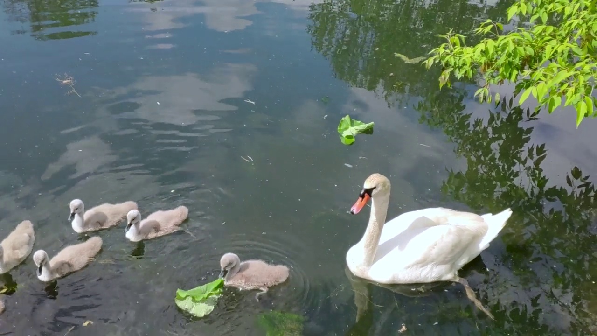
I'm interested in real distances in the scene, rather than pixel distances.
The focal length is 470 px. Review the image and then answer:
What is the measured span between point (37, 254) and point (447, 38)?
5149 millimetres

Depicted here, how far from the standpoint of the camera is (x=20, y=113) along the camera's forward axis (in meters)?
7.00

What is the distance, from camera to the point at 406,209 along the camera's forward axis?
5750 millimetres

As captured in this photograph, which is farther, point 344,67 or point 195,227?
point 344,67

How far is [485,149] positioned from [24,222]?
6.05 metres

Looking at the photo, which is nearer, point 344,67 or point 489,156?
point 489,156

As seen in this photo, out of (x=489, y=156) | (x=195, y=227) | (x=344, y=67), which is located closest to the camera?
(x=195, y=227)

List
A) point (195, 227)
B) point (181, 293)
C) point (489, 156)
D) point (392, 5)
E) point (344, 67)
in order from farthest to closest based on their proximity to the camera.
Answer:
1. point (392, 5)
2. point (344, 67)
3. point (489, 156)
4. point (195, 227)
5. point (181, 293)

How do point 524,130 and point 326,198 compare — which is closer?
point 326,198

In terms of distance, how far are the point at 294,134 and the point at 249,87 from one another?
1597 mm

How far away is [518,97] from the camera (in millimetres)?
8000

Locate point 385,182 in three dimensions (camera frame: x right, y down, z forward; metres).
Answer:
(0.81, 0.13, 4.45)

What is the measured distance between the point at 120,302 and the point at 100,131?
308 cm

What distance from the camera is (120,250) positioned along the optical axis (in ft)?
17.0

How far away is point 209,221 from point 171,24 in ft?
20.7

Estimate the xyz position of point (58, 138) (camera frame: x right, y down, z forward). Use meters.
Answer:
(-3.30, -0.40, 6.53)

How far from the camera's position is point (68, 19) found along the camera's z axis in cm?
1035

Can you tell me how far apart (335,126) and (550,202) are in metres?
3.05

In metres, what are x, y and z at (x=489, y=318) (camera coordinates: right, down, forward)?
(1.83, 1.44, 4.53)

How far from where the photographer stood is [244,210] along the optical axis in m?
5.66

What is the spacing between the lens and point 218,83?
8109 mm

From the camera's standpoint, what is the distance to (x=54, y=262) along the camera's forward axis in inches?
185

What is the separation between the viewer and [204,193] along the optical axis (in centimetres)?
588
